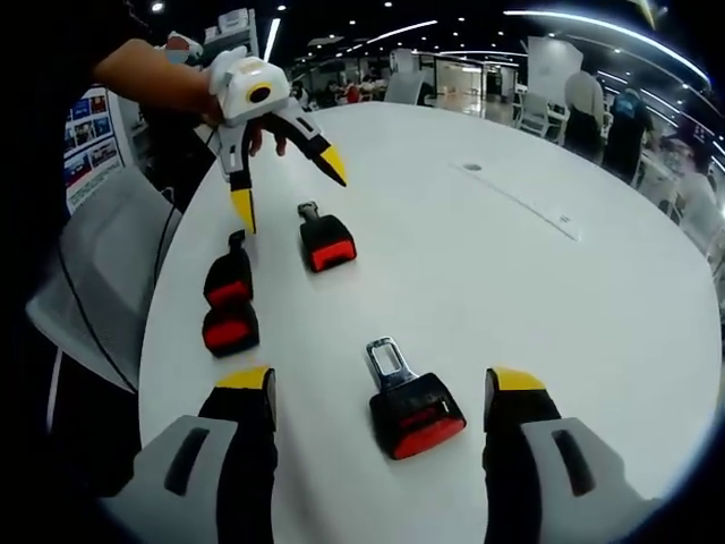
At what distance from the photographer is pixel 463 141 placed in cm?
59.0

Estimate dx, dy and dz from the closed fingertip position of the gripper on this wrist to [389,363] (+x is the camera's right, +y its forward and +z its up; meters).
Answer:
(0.010, 0.045, -0.011)

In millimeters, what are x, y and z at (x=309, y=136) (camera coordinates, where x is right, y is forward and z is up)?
(-67, 234, 146)

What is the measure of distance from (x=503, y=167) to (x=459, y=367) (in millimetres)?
470

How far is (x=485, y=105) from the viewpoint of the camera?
4.237 meters

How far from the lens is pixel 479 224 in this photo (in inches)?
11.35

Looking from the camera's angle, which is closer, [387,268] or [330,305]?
[330,305]

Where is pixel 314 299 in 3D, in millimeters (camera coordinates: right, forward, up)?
(-54, 225, -32)

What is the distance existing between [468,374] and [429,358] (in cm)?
3.3

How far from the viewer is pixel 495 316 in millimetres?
188

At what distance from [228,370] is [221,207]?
1.253 feet

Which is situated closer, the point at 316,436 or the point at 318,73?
the point at 316,436

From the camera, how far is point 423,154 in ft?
1.642

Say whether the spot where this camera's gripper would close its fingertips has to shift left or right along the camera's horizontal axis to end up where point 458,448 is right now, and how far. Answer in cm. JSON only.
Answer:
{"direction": "right", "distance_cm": 5.4}

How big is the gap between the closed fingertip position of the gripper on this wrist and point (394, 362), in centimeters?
4.9

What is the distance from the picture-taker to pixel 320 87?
4711mm

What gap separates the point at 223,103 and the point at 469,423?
348mm

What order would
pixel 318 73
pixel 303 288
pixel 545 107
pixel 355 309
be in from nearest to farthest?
pixel 355 309, pixel 303 288, pixel 545 107, pixel 318 73

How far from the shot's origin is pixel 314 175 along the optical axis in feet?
1.538

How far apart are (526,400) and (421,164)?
468 millimetres

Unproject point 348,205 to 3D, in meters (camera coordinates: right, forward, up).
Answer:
(-0.033, 0.351, 0.092)

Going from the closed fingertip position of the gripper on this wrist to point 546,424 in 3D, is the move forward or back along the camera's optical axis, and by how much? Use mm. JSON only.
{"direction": "back", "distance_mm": 76}

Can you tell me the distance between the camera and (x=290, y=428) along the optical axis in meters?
0.136

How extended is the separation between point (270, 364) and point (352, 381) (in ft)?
0.237

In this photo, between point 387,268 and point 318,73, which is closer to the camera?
point 387,268

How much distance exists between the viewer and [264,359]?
0.180 meters

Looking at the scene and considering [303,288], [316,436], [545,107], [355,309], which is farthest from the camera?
[545,107]
